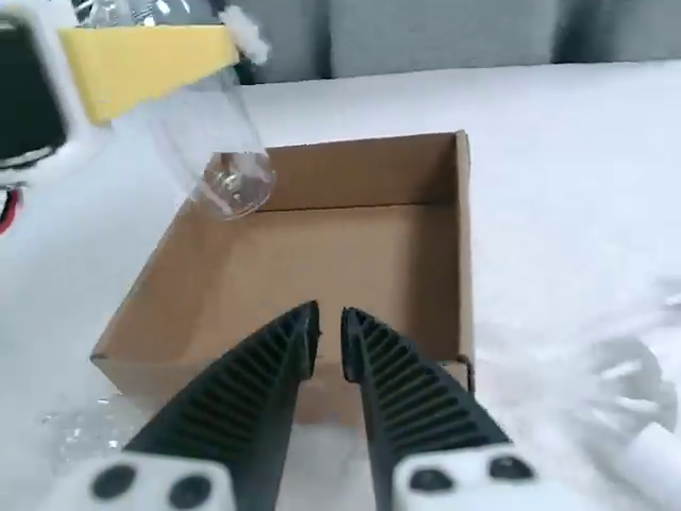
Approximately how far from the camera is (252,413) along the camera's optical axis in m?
0.093

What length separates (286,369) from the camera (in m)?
0.110

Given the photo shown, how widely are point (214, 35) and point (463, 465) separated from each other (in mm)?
167

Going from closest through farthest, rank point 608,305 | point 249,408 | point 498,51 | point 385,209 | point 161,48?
point 249,408 → point 161,48 → point 608,305 → point 385,209 → point 498,51

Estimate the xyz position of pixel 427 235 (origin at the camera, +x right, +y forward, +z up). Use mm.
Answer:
(46, 292, 12)

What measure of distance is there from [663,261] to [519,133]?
5.75 inches

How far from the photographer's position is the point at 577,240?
0.275 m

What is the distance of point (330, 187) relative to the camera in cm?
32.0

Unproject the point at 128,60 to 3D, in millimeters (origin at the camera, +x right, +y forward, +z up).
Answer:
(-68, 147, 60)

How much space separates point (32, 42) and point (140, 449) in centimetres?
11.3

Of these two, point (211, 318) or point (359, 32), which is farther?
point (359, 32)

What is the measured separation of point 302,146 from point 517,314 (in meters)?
0.163

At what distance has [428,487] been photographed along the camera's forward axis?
0.237ft

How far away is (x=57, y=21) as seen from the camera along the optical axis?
12.9 centimetres

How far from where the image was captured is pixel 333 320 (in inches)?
10.19

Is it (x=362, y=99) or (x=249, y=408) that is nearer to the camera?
(x=249, y=408)

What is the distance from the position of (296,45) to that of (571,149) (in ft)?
0.895

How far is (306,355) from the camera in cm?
12.6

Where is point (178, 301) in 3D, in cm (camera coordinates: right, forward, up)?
(-9.5, 26.2, -2.5)

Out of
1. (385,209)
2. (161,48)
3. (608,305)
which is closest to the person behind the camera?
(161,48)

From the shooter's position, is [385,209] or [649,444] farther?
[385,209]

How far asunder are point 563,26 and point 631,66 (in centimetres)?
6.5

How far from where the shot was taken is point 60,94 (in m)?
0.136
